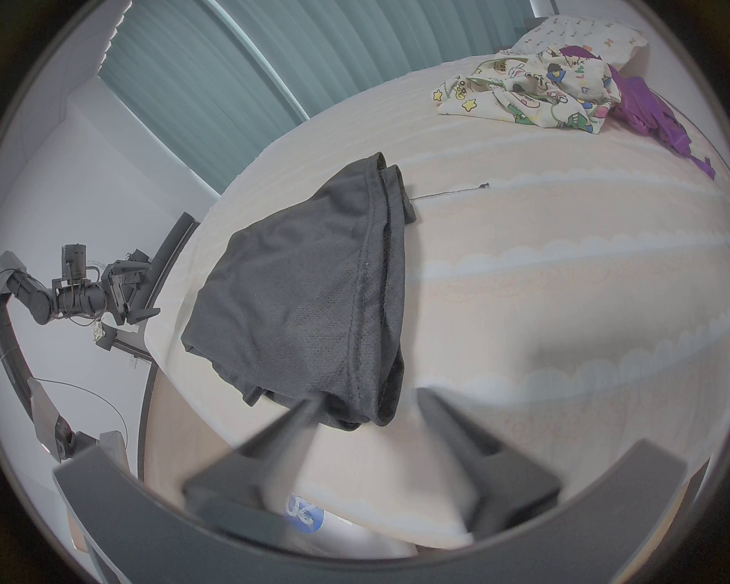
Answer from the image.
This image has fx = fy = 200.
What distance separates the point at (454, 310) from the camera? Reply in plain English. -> Roughly 10.7 centimetres from the viewpoint.
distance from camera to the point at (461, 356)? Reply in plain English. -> Its depth is about 9.4 centimetres.
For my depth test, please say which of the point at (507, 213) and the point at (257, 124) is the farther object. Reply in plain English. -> It would be the point at (257, 124).
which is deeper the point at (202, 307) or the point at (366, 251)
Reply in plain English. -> The more distant is the point at (202, 307).
